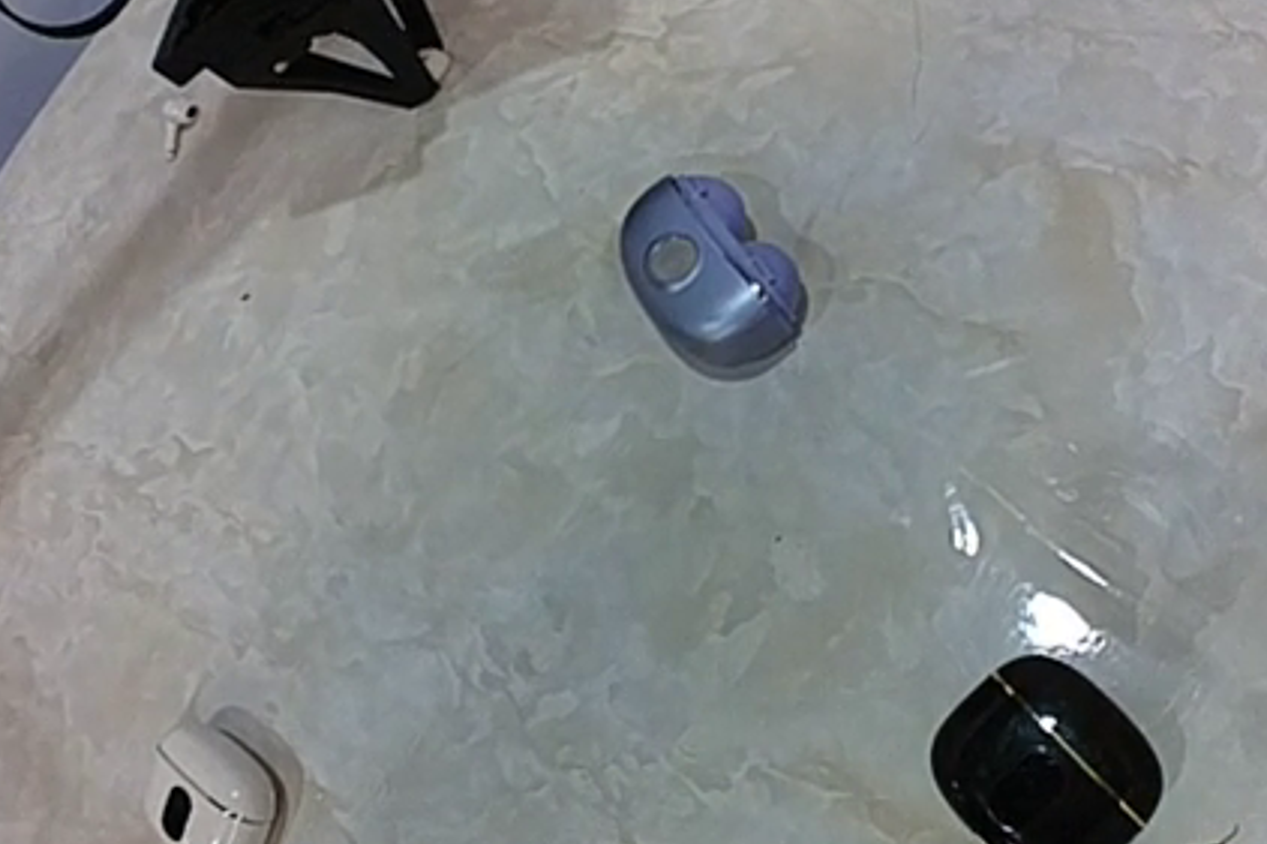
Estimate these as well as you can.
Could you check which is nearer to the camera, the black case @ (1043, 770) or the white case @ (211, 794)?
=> The nearer one is the black case.
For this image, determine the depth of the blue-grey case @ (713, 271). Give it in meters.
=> The depth is 0.283 m.
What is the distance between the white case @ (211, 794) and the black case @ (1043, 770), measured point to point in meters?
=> Just about 0.250 m.
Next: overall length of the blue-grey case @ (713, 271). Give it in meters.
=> It comes to about 0.062 m.
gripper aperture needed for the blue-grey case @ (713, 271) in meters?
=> Around 0.037 m across.
